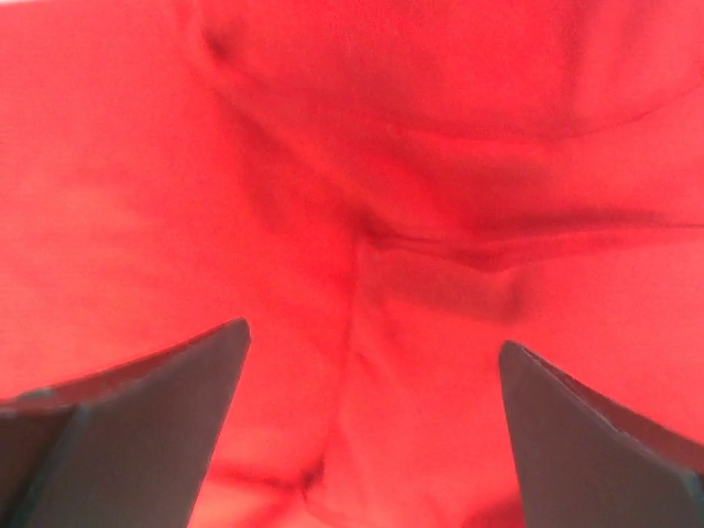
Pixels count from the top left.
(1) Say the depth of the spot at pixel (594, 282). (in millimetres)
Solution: It's 194 millimetres away.
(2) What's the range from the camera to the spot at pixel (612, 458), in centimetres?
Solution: It's roughly 6.7 centimetres from the lens.
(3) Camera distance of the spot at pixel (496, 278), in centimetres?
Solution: It's 20.0 centimetres away.
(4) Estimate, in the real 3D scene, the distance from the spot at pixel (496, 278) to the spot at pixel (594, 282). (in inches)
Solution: I'd say 1.8 inches.
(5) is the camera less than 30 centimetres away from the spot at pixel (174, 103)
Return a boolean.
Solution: True
